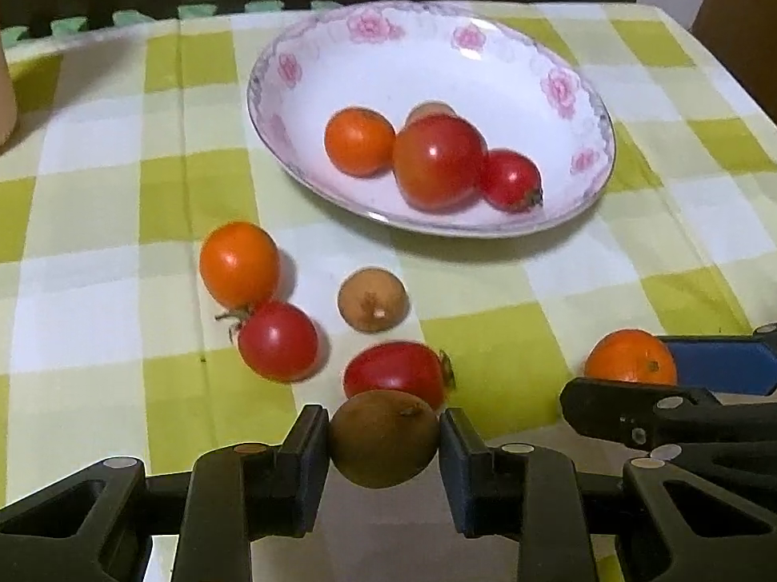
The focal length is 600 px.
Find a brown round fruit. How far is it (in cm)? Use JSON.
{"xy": [382, 438], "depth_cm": 13.7}
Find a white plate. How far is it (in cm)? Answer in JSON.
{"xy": [391, 56], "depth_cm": 32.7}
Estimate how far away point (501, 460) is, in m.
0.107
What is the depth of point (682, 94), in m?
0.369
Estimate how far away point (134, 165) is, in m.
0.270
